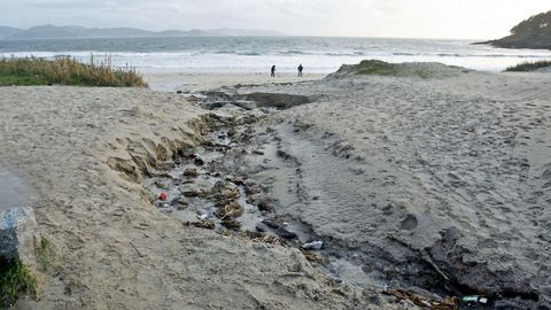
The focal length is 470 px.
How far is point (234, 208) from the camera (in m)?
6.230
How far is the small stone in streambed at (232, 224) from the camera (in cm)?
584.0
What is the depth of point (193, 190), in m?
7.078
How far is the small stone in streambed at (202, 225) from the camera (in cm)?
573.0
